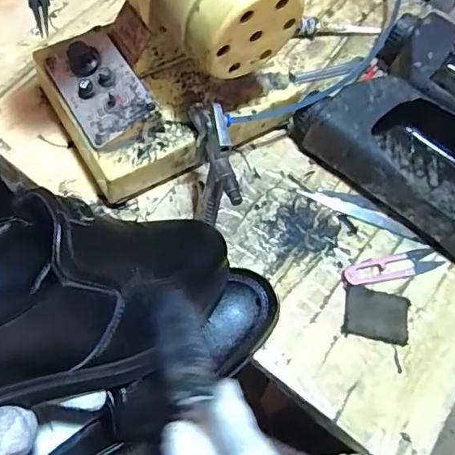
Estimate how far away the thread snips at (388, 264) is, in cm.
46.4
